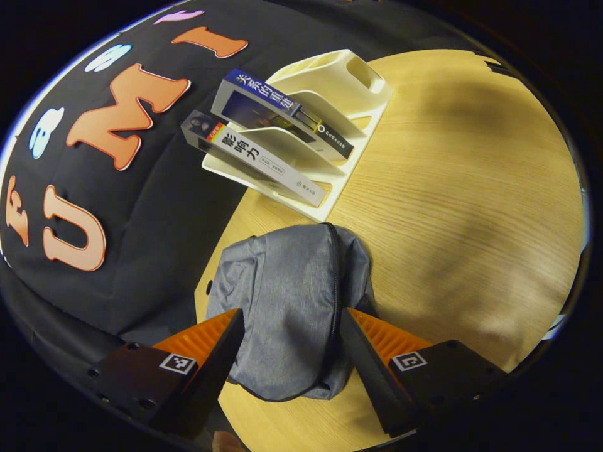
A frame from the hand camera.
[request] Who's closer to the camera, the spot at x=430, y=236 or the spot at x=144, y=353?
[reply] The spot at x=144, y=353
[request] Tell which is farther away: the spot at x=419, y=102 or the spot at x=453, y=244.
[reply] The spot at x=419, y=102
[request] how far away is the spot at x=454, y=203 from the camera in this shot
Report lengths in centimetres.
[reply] 16.0 centimetres
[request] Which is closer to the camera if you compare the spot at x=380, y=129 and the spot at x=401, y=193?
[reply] The spot at x=401, y=193
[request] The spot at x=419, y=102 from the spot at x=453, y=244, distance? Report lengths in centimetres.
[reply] 27.6 centimetres
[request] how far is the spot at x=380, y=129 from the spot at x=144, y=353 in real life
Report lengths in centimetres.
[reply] 40.0 centimetres
